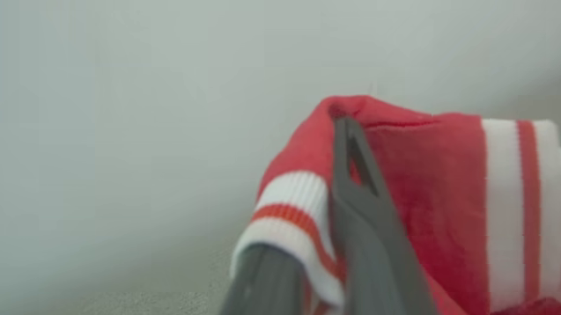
i need the depth for the spot at pixel x=194, y=29
Tell me briefly.
About 411mm.

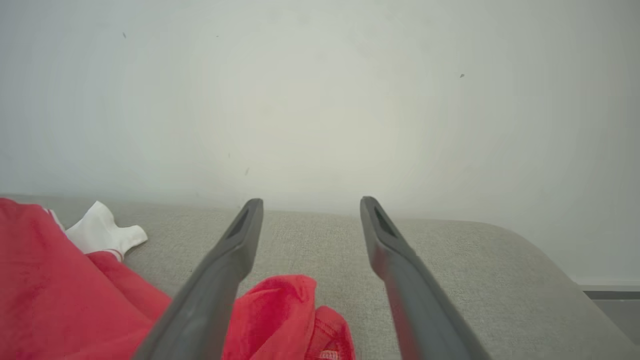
i need the depth for the spot at pixel x=91, y=155
Tell me briefly.
About 507mm.

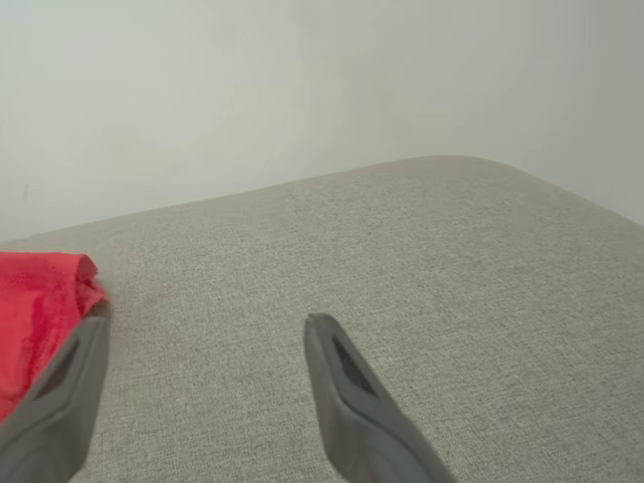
i need the depth for the spot at pixel x=35, y=47
Tell me briefly.
About 505mm.

